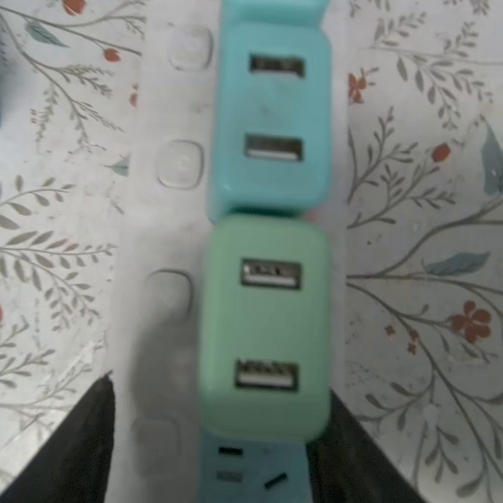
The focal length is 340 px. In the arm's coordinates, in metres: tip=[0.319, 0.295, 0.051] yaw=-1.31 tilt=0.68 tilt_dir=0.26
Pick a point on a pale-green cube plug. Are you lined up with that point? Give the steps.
Pale-green cube plug: pixel (262, 322)
Where the gripper would land if lowered straight down: (206, 396)
Error right in the picture ≈ 0.010 m
Error up in the picture ≈ 0.022 m
Picture right, in the arm's axes = (cos(yaw), sin(yaw)) = (cos(-1.31), sin(-1.31)) = (0.258, -0.966)
Picture up, in the arm's axes = (-sin(yaw), cos(yaw)) = (0.966, 0.258)
Move = error right × picture right + error up × picture up = 0.010 × (0.258, -0.966) + 0.022 × (0.966, 0.258) = (0.024, -0.004) m
New position = tip + move = (0.319, 0.295) + (0.024, -0.004) = (0.343, 0.291) m
Distance to move = √(0.024² + (-0.004)²) = 0.024 m
Lined up (within 0.02 m)? 0.024 ≥ 0.02, so no
